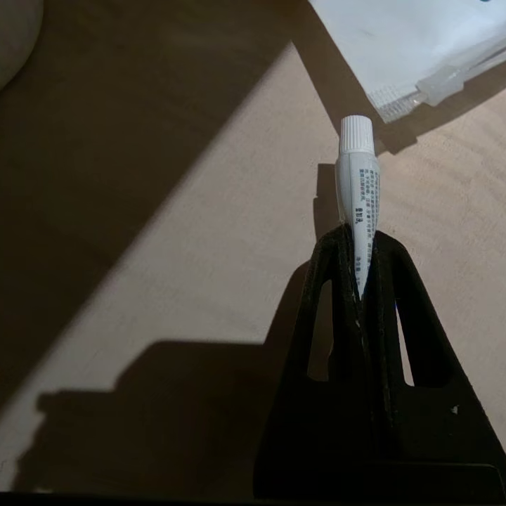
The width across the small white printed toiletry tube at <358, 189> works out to 0.011 metres.
